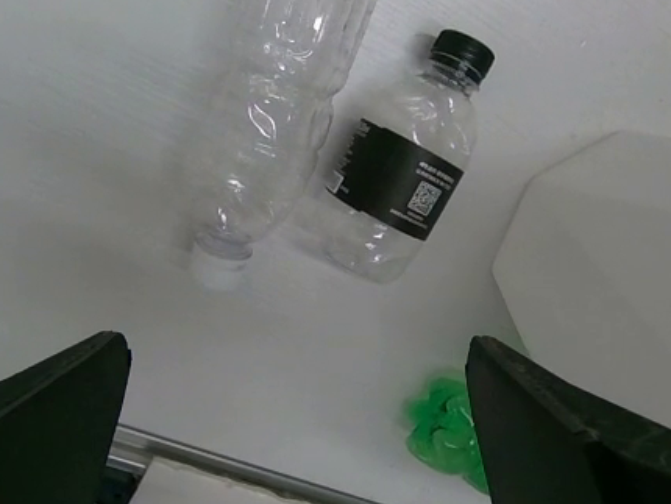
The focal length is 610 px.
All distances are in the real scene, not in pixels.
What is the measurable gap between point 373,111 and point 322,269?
0.362 feet

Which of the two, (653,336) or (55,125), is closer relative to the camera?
(653,336)

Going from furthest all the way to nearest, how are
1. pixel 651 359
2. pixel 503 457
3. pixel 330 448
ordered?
1. pixel 330 448
2. pixel 651 359
3. pixel 503 457

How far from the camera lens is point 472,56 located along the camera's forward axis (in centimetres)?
31.7

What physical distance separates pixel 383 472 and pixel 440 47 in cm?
31.1

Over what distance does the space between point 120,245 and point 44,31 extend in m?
0.12

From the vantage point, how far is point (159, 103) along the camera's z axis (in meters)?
0.33

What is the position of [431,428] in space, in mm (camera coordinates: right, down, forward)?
(63, 117, 403)

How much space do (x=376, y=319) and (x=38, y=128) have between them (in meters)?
0.23

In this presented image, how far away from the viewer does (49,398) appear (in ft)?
0.35

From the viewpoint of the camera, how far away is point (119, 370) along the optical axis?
0.480ft

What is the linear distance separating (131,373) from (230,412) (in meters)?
0.07

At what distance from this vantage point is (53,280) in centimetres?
36.4

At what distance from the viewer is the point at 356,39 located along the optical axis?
1.051 feet

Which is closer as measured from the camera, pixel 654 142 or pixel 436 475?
pixel 654 142

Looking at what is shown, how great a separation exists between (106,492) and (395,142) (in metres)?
0.32

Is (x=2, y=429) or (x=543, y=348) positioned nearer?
(x=2, y=429)

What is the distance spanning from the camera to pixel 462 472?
39.4 centimetres

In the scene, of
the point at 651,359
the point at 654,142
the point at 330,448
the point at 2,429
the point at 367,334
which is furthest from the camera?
the point at 330,448

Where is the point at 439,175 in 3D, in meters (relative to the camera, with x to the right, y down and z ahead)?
(0.052, -0.038, 0.314)

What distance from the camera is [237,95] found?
0.34 meters

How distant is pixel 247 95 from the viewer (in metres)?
0.34

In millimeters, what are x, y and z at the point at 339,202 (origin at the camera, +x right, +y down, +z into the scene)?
(2, -26, 323)
